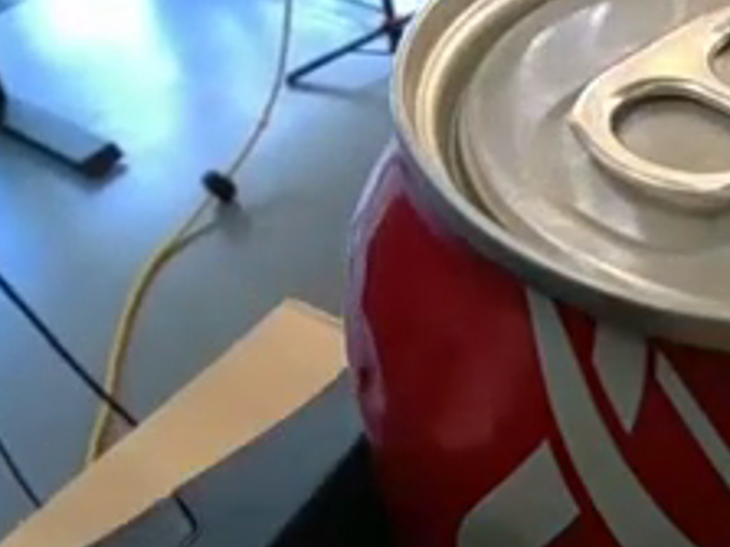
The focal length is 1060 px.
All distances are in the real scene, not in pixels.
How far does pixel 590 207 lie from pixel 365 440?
3.6 cm

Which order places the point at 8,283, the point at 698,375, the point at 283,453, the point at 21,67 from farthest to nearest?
the point at 21,67
the point at 8,283
the point at 283,453
the point at 698,375

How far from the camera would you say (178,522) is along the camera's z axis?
3.03 inches

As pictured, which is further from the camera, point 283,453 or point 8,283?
point 8,283

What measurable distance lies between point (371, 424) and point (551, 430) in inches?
0.80

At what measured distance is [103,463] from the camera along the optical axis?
0.445m

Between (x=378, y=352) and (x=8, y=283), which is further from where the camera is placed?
(x=8, y=283)

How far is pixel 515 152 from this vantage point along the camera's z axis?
0.222 ft

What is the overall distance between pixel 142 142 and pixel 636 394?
229.2 centimetres

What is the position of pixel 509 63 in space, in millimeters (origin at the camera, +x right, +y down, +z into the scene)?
(10, -15, 75)

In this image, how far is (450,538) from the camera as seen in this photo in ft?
0.238

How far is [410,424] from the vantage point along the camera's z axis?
0.073 m

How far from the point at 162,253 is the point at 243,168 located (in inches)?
10.08

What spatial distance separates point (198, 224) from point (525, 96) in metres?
2.000

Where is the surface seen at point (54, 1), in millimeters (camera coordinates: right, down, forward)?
(-747, -677, 2831)

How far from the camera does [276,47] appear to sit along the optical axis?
8.177 feet

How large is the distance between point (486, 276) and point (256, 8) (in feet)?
8.748

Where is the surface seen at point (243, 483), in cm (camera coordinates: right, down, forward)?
(-0.8, 1.5, 8.2)

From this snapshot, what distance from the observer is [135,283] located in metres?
1.959

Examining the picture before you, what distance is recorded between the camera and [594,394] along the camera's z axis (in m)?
0.061

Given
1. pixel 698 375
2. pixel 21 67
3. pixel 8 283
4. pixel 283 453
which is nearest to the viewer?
pixel 698 375

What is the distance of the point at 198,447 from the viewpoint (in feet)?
1.444
